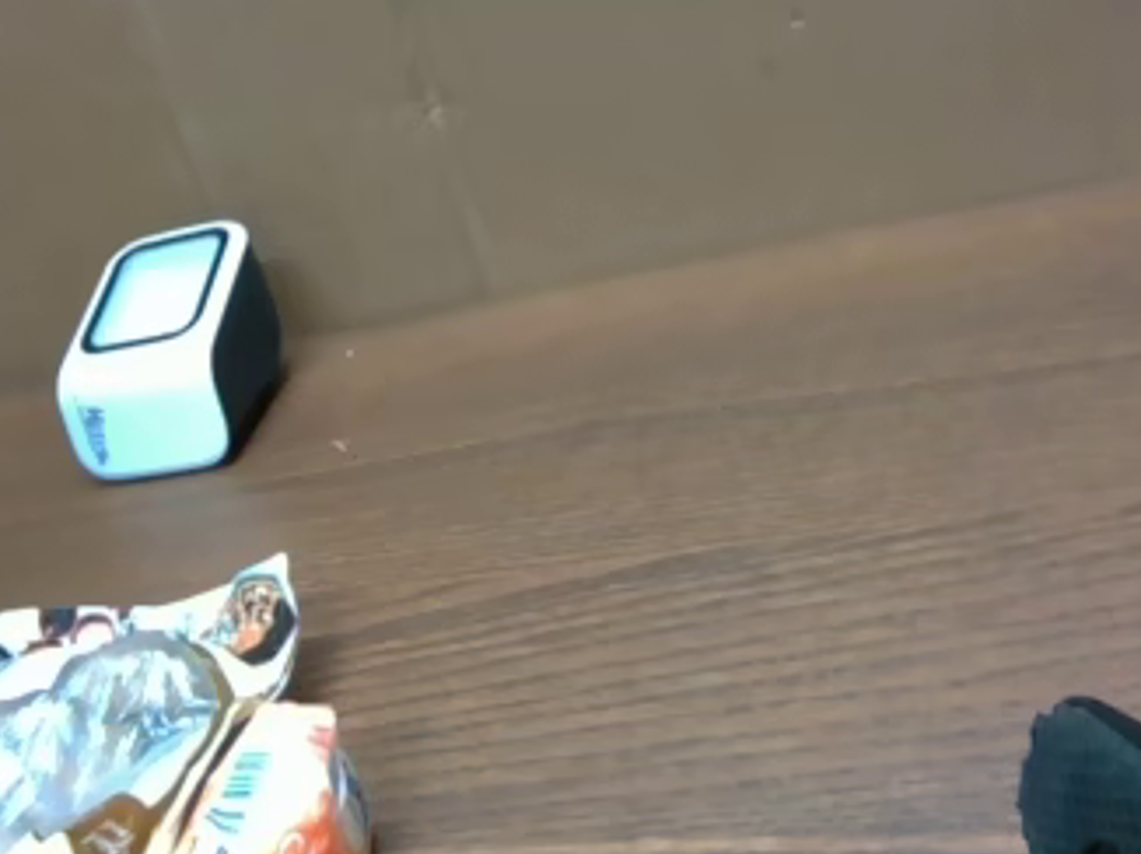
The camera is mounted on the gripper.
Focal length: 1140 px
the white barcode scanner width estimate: 4.7 inches
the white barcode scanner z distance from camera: 22.0 inches
